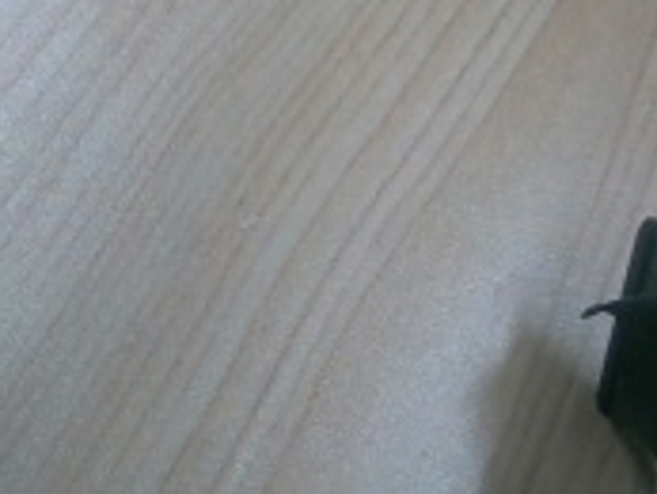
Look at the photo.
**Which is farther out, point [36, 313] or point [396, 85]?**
Point [396, 85].

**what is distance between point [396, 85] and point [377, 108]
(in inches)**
About 0.2 inches.

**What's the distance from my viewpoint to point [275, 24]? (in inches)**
About 4.6 inches.

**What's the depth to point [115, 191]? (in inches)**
About 4.0 inches.

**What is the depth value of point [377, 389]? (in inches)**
About 3.9 inches.

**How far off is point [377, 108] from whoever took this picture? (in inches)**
About 4.5 inches.

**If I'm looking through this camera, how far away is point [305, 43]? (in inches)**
About 4.6 inches.

